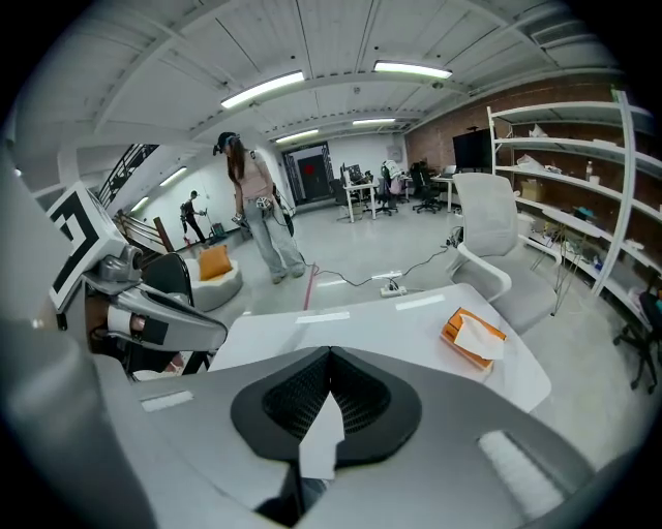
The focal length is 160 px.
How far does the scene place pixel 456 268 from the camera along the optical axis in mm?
687

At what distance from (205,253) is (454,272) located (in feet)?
8.079

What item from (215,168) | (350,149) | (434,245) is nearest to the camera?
(434,245)

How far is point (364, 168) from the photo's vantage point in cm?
502.1

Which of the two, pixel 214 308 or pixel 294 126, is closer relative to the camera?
pixel 214 308

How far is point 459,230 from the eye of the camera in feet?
5.476

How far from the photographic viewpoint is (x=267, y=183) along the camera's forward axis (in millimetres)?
1293

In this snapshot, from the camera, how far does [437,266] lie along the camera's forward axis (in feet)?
4.468

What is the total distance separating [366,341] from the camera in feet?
1.409

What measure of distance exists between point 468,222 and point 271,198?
1.491m

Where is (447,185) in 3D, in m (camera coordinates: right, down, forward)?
(2.867, -2.085, 3.071)

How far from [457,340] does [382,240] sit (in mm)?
1979

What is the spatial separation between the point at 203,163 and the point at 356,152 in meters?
4.856

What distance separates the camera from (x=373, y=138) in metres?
4.478

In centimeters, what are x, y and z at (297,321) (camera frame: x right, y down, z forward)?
(-12.4, 19.1, 54.7)

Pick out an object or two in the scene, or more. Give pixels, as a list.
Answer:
- white office chair (487, 221)

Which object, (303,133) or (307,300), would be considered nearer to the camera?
(307,300)

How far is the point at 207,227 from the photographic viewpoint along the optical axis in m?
3.965
